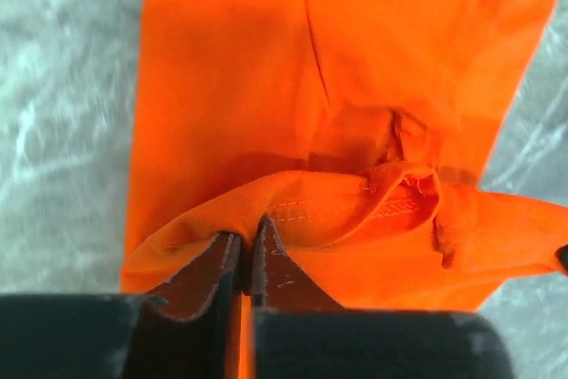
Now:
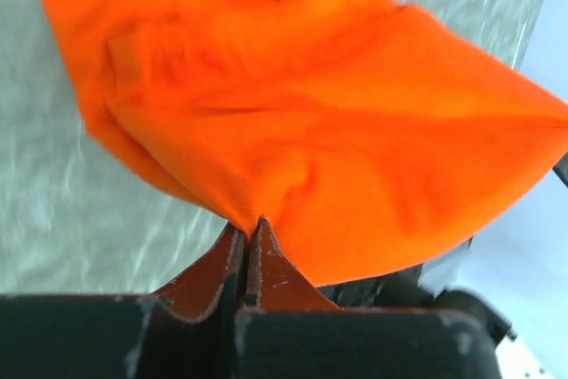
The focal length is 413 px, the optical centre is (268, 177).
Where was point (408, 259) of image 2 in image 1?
out of view
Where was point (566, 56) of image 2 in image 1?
out of view
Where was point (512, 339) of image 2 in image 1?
out of view
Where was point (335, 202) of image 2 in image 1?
out of view
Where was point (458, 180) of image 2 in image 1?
out of view
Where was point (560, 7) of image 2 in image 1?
out of view
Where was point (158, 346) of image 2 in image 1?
on the gripper
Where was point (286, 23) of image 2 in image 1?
hidden
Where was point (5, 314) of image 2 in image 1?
on the gripper
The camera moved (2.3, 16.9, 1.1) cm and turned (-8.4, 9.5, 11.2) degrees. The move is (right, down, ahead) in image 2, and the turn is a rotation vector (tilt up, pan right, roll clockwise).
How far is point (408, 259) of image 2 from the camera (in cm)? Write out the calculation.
Same point in image 1: out of view, so can't triangulate
Depth by eye: about 18.4 cm
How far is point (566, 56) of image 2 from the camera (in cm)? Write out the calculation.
Same point in image 1: out of view, so can't triangulate
Depth by eye: about 58.9 cm
